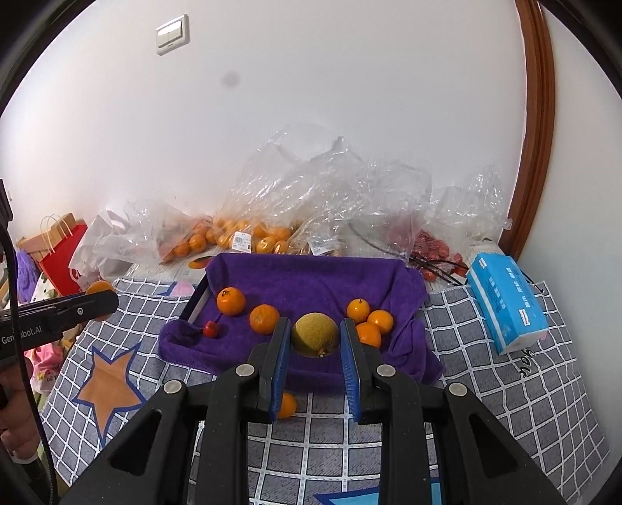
**Let me know the depth of the yellow-green fruit @ (315, 335).**
The yellow-green fruit @ (315, 335) sits about 11.2 cm away.

**Estimate depth: the spot at pixel (187, 246).**
47.4 cm or so.

**How much is the distance from the spot at pixel (329, 63) to the yellow-green fruit @ (315, 335)?**
Best guess: 45.3 cm.

